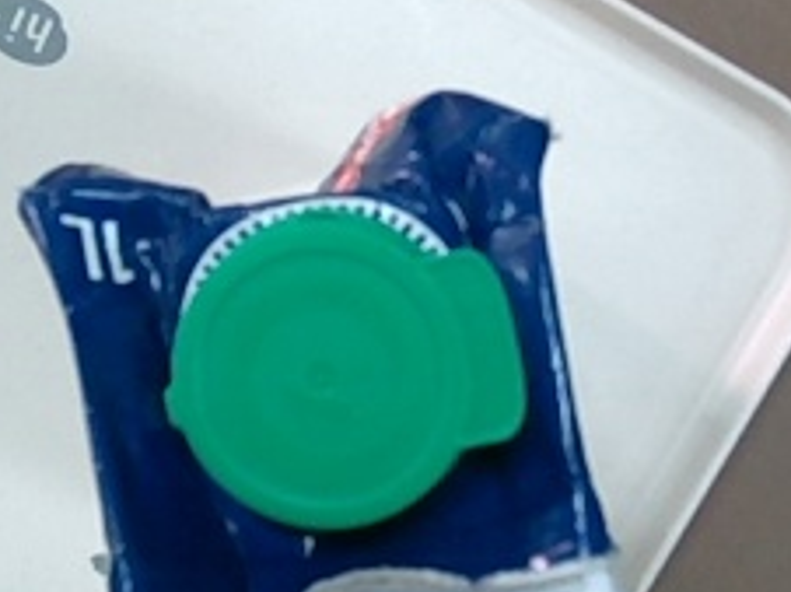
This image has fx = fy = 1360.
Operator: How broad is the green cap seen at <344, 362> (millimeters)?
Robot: That'd be about 35 millimeters.
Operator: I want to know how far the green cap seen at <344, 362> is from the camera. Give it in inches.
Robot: That's 5 inches.
